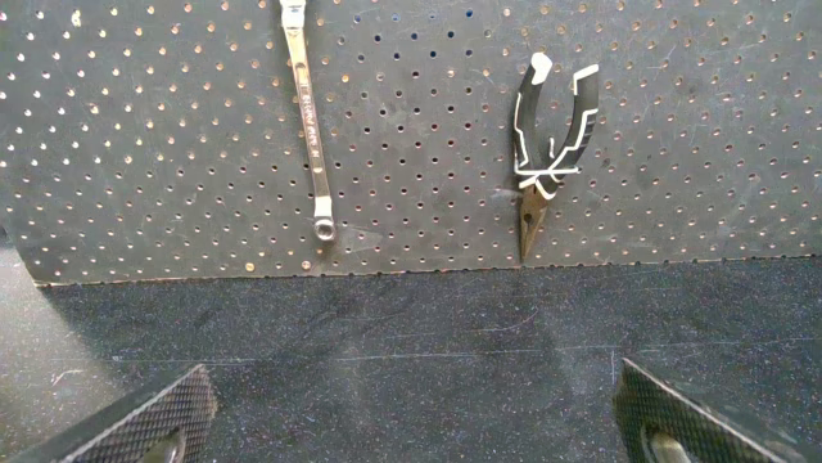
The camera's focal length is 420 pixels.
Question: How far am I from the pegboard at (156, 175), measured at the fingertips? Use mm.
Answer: 326 mm

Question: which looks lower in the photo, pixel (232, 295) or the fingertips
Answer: The fingertips

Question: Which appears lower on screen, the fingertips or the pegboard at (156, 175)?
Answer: The fingertips

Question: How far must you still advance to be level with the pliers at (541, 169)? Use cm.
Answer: 25.0 cm

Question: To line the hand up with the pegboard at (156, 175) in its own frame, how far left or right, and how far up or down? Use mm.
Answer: Left 218 mm, down 35 mm

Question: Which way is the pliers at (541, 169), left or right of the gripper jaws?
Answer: Right

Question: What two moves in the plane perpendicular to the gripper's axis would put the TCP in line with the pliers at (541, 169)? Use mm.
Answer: Right 93 mm, down 27 mm

